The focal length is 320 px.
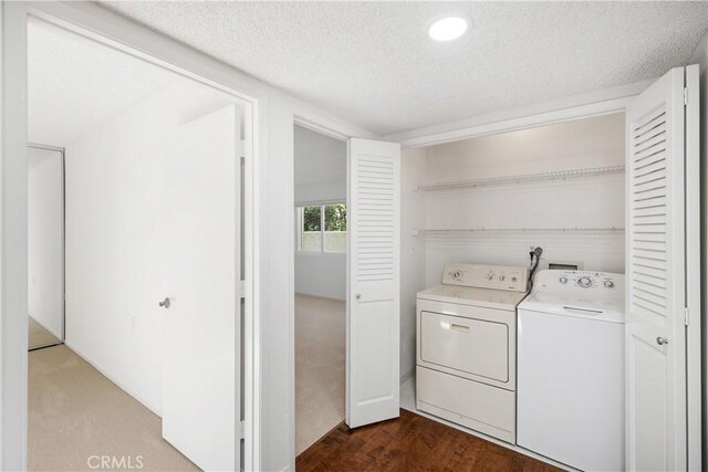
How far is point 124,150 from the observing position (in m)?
2.68

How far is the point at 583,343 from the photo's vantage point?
1893 millimetres

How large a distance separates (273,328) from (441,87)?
5.42 ft

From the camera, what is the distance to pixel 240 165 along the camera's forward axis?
1703 millimetres

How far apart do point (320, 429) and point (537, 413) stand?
56.8 inches

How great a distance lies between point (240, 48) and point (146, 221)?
163 centimetres

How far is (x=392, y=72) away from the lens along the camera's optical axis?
1.64 m

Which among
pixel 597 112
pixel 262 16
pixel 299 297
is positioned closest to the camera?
pixel 262 16

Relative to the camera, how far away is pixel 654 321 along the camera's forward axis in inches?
58.9

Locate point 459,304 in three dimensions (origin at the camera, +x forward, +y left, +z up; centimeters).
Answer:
(232, -76, -49)

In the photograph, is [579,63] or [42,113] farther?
[42,113]

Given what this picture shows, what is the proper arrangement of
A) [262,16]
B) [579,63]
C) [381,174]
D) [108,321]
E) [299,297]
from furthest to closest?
[299,297] → [108,321] → [381,174] → [579,63] → [262,16]

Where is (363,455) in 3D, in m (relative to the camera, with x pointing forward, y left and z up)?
(2.04, -0.06, -1.39)

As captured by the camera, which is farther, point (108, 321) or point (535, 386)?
point (108, 321)

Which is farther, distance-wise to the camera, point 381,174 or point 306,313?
point 306,313

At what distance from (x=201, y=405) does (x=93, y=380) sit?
183 cm

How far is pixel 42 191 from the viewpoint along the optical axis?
4.06 meters

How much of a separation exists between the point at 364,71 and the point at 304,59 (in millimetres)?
307

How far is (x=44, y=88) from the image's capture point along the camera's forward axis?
2.24 m

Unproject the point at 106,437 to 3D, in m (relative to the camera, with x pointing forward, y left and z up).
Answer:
(2.15, 1.64, -1.34)

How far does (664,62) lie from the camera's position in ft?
5.06

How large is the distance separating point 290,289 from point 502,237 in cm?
195

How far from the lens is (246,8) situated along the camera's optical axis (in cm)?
116
